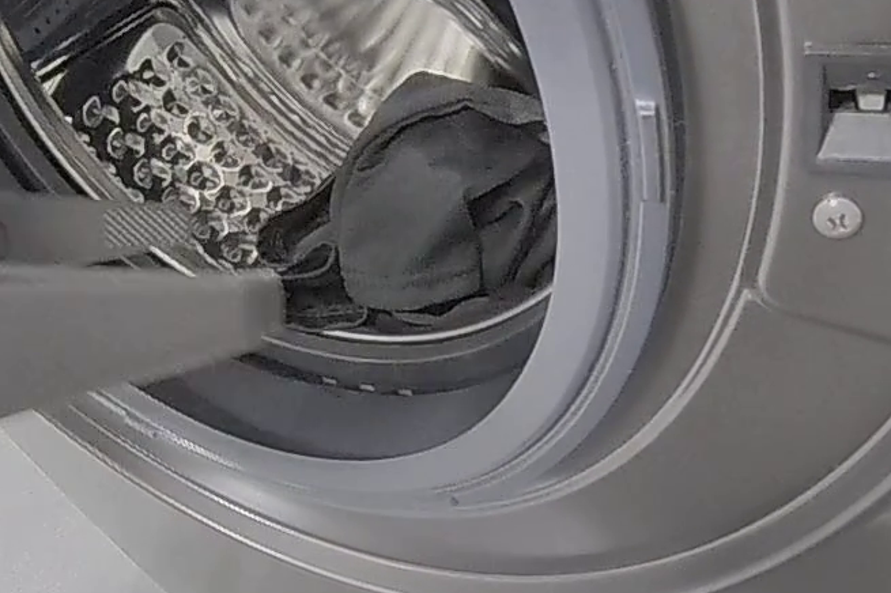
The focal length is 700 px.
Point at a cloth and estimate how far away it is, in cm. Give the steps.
Pixel: (440, 211)
Edge pixels: (406, 83), (410, 327)
Size in pixels = √((410 - 406)² + (327 - 83)²) = 244 px
True size ≈ 11.4 cm
Depth = focal length × true size / size in pixels = 700 × 11.4 / 244 = 32.7 cm
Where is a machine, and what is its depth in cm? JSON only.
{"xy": [776, 59], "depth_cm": 10.0}
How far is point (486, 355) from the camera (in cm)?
27.1
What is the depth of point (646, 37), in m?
0.10
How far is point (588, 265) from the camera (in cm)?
14.3
